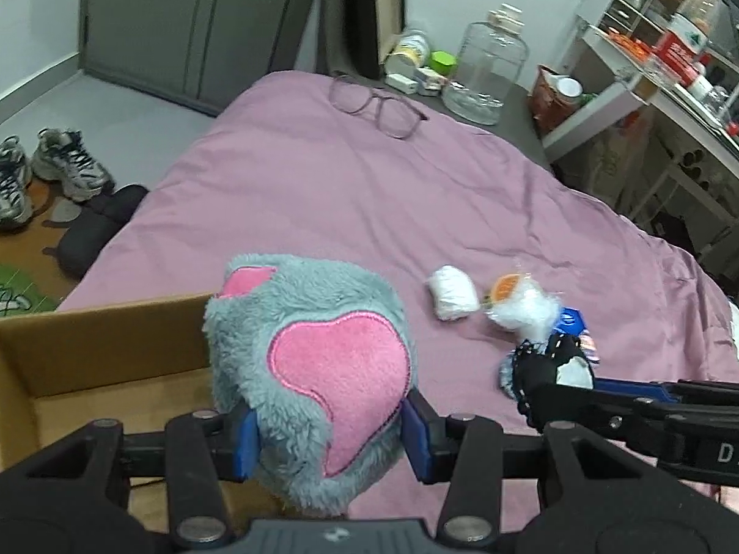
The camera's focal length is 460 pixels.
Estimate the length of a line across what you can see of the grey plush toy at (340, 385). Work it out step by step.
True span: about 6.3 cm
Endpoints: (212, 385), (411, 385)
Span in pixels = 411 - 212 = 199 px
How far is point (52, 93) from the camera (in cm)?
118.6
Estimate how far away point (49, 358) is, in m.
0.224
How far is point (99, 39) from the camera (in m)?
1.209
